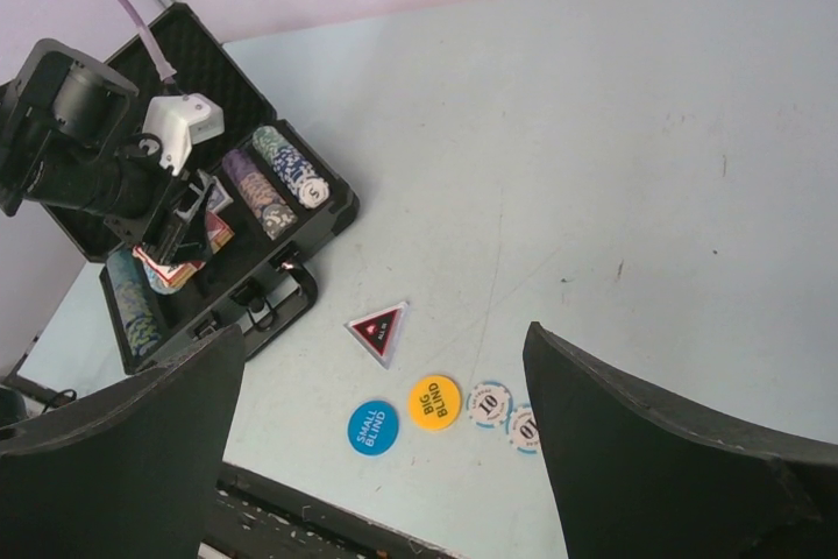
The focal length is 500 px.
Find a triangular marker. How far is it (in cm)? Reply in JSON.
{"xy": [374, 328], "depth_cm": 52.3}
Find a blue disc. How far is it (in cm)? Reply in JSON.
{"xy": [374, 424], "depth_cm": 47.0}
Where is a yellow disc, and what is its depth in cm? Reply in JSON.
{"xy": [435, 396], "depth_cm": 45.9}
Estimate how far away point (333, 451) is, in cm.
47.8
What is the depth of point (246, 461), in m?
0.511
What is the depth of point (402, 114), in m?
0.674
